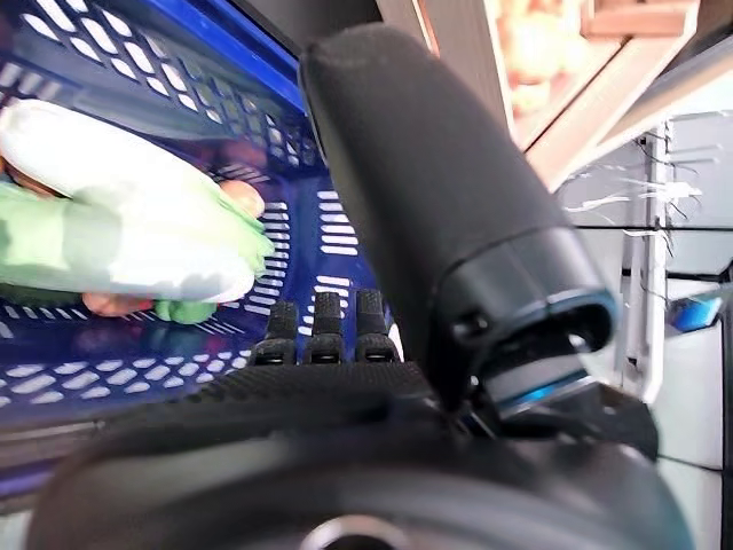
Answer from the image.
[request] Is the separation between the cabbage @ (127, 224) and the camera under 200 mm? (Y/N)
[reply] N
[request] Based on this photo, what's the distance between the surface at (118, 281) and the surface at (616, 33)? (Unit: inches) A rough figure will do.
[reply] ~27 in
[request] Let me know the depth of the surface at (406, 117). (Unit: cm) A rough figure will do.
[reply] The depth is 6 cm.
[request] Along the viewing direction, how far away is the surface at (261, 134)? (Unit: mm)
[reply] About 379 mm from the camera.
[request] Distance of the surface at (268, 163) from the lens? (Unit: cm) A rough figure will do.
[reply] Looks like 44 cm.
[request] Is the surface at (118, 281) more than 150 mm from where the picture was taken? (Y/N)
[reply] Y
